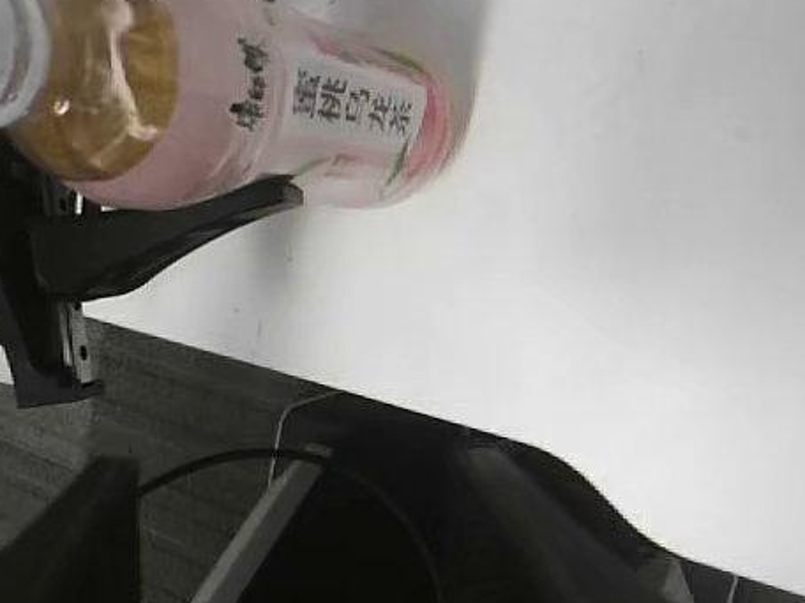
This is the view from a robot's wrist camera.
Per the end effector's camera, does it need to go up or down to point at the bottle located at 265,113?
Up
From the jaws, how far left or right is the bottle located at 265,113? (Unit: inches)
Left: 0.2 in
How far should the end effector advance along its axis to be level with the bottle located at 265,113? (Unit: inches)
4.1 in
